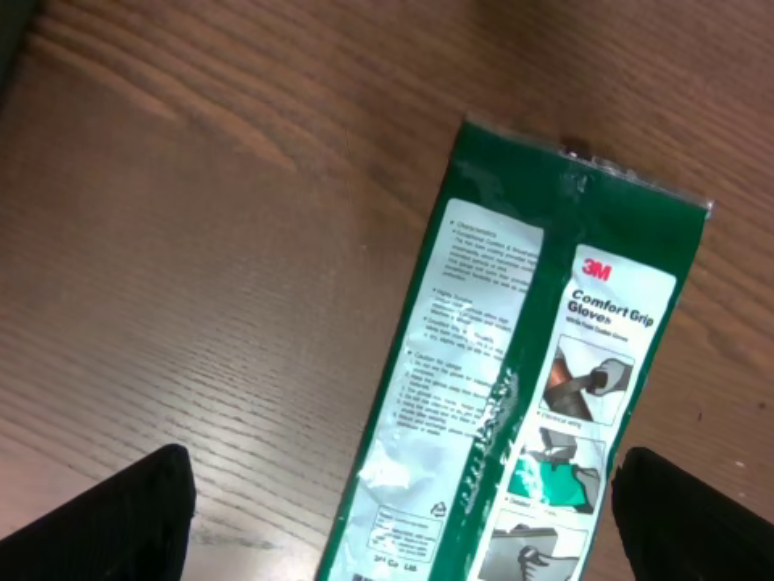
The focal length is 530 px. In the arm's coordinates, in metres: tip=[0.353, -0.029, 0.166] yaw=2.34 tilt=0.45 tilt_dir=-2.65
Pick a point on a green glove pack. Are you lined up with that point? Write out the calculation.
Green glove pack: pixel (560, 247)
Where the gripper would land: (353, 349)
Gap right in the image ≈ 0.102 m
Gap up in the image ≈ 0.053 m
Image right, in the arm's axes = (cos(yaw), sin(yaw)) = (cos(2.34), sin(2.34)) = (-0.696, 0.718)
Image up, in the arm's axes = (-sin(yaw), cos(yaw)) = (-0.718, -0.696)
Move = gap right × image right + gap up × image up = 0.102 × (-0.696, 0.718) + 0.053 × (-0.718, -0.696) = (-0.109, 0.036) m
New position = tip + move = (0.353, -0.029) + (-0.109, 0.036) = (0.244, 0.007) m
Length of the move = √((-0.109)² + 0.036²) = 0.115 m
Lined up (within 0.02 m)? 0.115 ≥ 0.02, so no
